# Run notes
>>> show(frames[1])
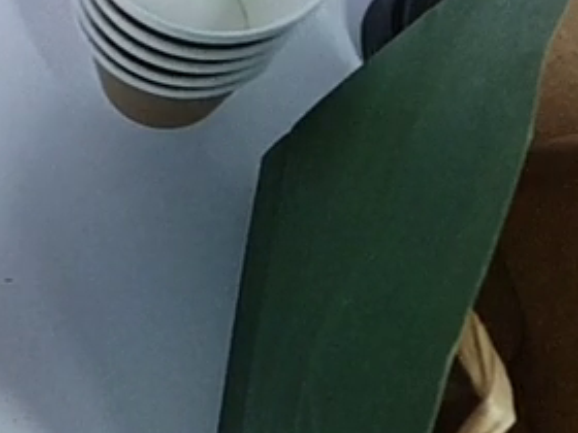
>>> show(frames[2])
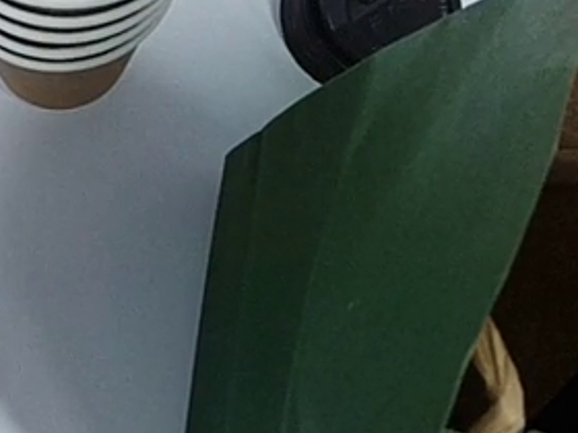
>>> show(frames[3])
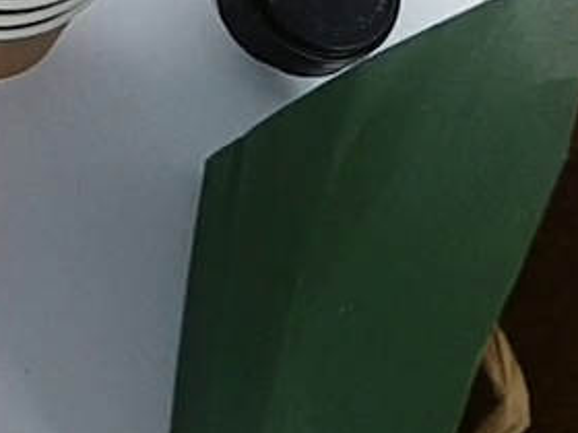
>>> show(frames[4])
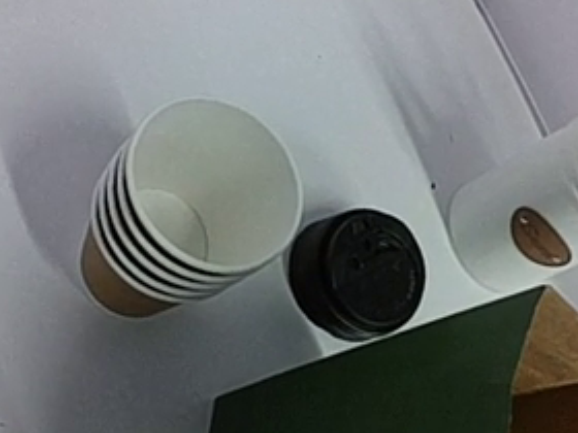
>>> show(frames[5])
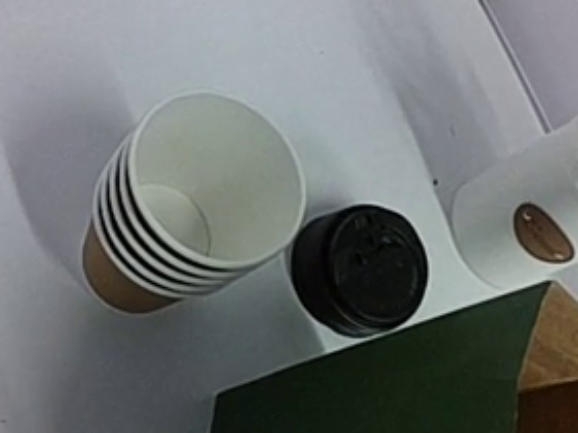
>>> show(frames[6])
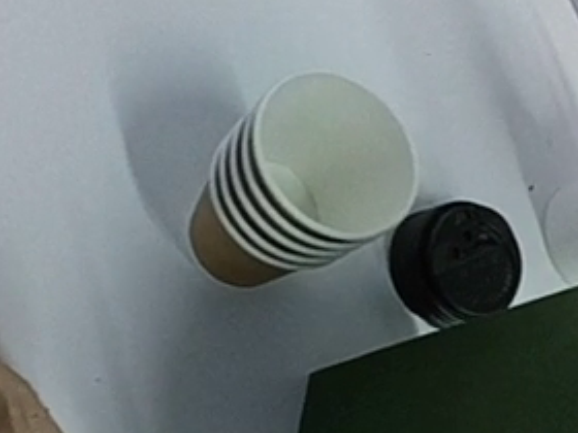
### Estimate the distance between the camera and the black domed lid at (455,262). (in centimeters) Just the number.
46.4

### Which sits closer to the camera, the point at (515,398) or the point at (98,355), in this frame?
point at (515,398)

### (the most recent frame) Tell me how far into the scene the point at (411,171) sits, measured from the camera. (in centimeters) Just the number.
34.2

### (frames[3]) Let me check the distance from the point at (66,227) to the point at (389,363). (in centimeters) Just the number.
24.3

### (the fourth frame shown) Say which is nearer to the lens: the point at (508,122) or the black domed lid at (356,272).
black domed lid at (356,272)

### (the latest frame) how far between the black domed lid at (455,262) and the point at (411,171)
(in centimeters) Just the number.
14.3

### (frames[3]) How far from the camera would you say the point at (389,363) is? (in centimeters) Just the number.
9.2

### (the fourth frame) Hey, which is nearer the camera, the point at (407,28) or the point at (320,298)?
point at (320,298)

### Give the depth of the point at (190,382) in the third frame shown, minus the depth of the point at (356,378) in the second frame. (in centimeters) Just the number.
19.4

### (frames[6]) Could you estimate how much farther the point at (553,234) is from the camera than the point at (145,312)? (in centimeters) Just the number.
15.0

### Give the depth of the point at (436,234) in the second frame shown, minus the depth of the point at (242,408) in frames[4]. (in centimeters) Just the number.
-29.0

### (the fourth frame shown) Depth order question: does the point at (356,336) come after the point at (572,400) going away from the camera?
yes

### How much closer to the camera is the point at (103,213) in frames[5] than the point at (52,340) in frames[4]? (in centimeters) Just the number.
6.6

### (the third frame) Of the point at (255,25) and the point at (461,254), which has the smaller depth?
point at (461,254)

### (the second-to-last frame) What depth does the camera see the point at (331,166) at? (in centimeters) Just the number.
53.8

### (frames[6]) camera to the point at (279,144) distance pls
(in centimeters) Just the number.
36.6

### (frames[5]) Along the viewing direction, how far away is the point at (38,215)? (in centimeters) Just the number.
41.3

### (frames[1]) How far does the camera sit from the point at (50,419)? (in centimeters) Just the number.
30.4

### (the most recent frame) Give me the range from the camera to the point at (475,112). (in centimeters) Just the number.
58.3

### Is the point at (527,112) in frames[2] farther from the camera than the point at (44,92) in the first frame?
no

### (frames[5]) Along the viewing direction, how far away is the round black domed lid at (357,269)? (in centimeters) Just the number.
46.3

